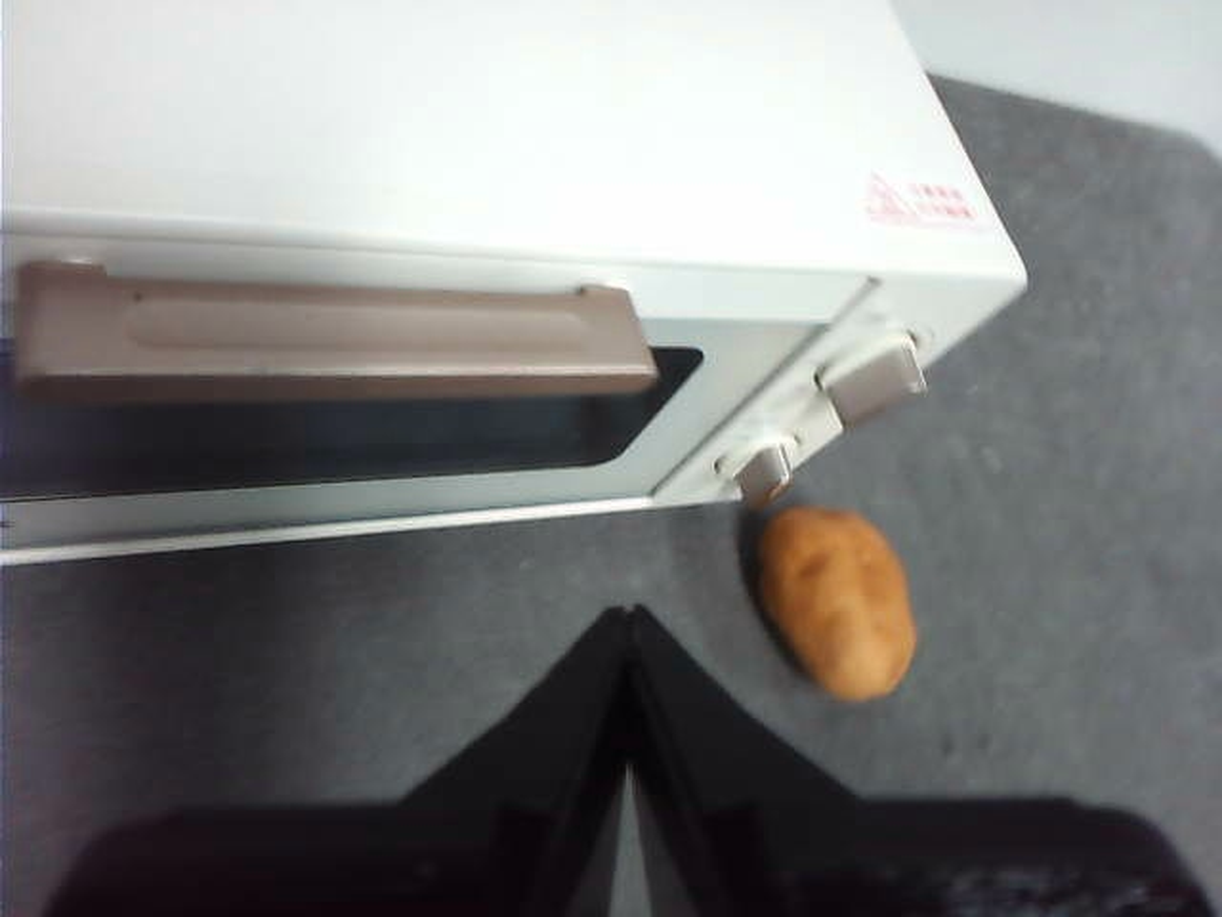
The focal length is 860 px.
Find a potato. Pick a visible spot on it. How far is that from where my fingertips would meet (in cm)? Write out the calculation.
Where the fingertips would meet: pixel (632, 668), depth ~ 12.3 cm
Potato: pixel (835, 598), depth ~ 39.7 cm
Ahead = object depth - fingertip depth = 39.7 - 12.3 = 27.4 cm
Right of the fingertips ~ 9.5 cm
Down from the fingertips ~ 3.4 cm
Total distance = sqrt(ahead**2 + right**2 + down**2) = sqrt(27.4**2 + 9.5**2 + 3.4**2) = 29.2 cm
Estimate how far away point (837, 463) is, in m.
0.512
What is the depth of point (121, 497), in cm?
28.0
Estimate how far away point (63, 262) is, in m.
0.173
